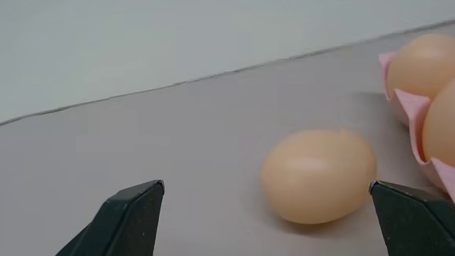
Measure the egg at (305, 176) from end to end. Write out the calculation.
True size ≈ 4.3 cm
Opposite edges: (260, 176), (375, 176)
Apparent size = 375 - 260 = 115 px
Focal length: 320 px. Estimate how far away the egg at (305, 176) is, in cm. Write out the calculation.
Distance = focal length * true size / apparent size = 320 * 4.3 / 115 = 12.0 cm
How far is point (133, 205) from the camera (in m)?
0.076
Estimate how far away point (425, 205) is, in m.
0.076
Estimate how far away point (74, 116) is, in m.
0.205
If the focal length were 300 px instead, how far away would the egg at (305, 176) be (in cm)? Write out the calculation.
Distance = focal length * true size / apparent size = 300 * 4.3 / 115 = 11.2 cm
